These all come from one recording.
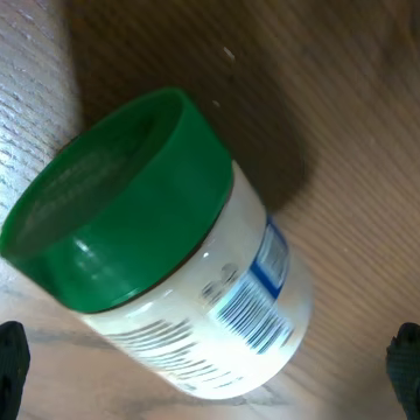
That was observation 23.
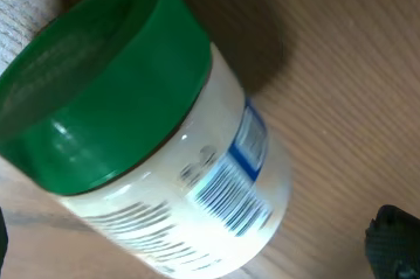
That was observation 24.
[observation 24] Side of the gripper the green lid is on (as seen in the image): left
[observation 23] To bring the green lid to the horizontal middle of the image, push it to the right.
